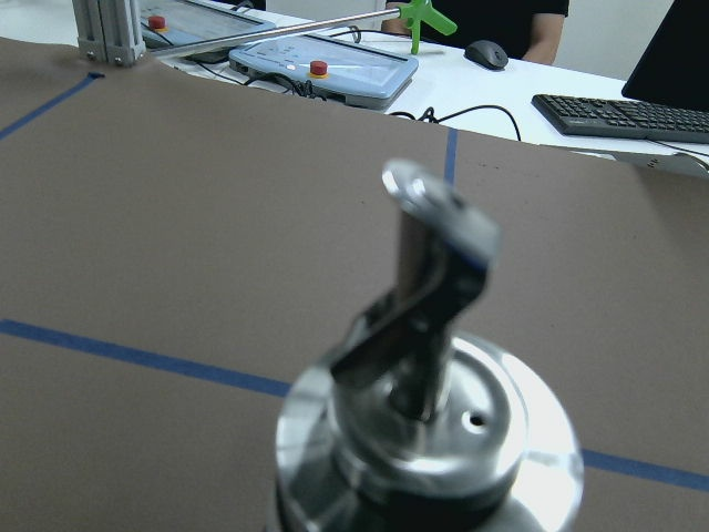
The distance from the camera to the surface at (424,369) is 148 millimeters.
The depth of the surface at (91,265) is 345 millimeters.
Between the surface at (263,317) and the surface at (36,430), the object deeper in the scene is the surface at (263,317).
